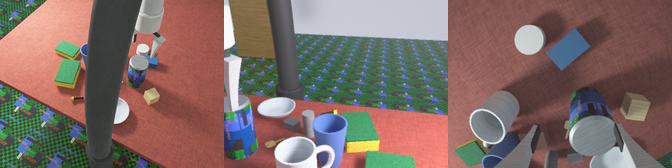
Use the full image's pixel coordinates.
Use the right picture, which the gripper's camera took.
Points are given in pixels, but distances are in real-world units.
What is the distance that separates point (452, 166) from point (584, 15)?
55.2 centimetres

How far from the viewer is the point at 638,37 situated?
10.98 inches

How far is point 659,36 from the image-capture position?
0.274 m

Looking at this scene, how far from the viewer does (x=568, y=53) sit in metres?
0.269

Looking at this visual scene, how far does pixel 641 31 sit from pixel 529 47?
0.671ft

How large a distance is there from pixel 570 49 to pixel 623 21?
112mm

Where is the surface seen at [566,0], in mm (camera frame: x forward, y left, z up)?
(270, -10, 146)

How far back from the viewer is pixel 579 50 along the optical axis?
0.876 ft

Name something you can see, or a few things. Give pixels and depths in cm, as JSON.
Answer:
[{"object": "key", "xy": [566, 127], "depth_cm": 33.7}, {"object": "block", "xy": [568, 49], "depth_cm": 26.7}, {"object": "can", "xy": [590, 123], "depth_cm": 19.9}, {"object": "cylinder", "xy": [551, 164], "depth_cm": 31.5}, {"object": "mug", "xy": [489, 122], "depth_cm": 30.6}]

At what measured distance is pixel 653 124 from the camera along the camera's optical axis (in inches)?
12.96

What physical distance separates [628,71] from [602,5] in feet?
0.430

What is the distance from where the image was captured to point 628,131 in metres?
0.337

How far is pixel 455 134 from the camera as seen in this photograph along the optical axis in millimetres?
372

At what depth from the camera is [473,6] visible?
28.0 centimetres

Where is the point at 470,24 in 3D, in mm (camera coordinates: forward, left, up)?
(291, 181, 116)
